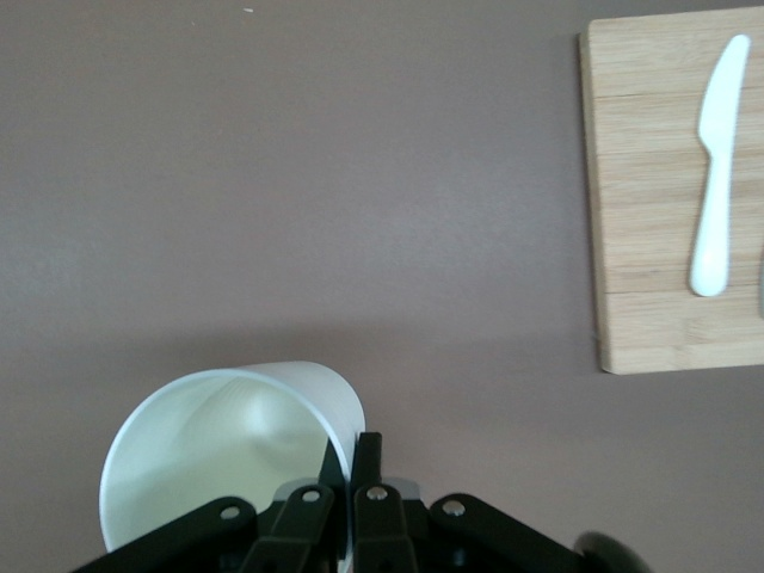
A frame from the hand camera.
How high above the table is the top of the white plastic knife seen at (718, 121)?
19mm
